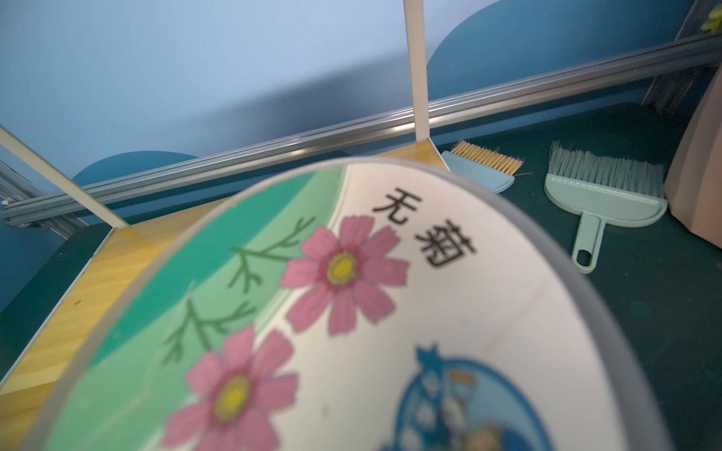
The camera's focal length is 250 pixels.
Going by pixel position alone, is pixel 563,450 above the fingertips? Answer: No.
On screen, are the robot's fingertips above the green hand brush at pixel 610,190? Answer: No.
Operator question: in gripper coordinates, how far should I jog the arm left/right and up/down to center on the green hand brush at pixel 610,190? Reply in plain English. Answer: Aligning the claw with the green hand brush at pixel 610,190 in gripper coordinates takes 315mm to the right and 30mm down.
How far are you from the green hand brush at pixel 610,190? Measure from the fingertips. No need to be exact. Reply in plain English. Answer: The green hand brush at pixel 610,190 lies roughly 396mm from the fingertips.
